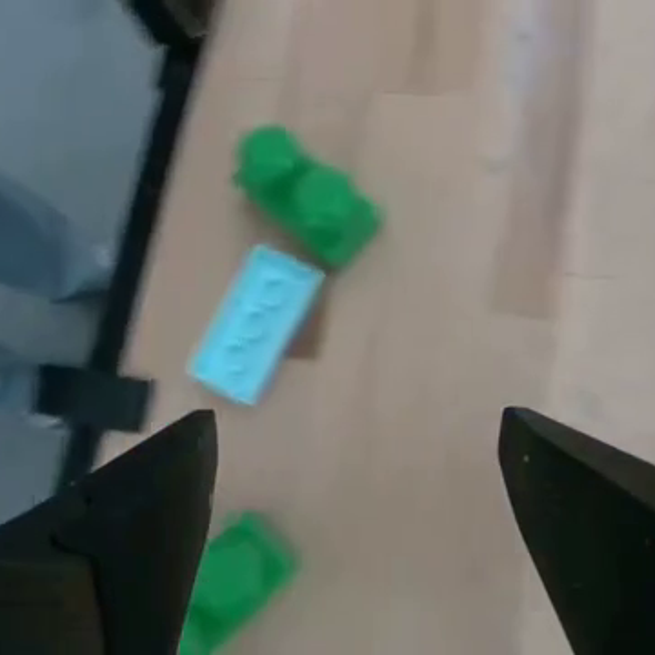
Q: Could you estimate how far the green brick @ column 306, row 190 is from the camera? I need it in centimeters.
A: roughly 23.4 cm
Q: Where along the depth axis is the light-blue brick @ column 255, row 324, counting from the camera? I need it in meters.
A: roughly 0.251 m
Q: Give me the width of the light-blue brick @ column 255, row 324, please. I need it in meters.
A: roughly 0.036 m
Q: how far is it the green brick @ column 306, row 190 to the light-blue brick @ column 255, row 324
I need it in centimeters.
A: roughly 6.0 cm
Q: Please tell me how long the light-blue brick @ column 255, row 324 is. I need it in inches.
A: roughly 2.6 in
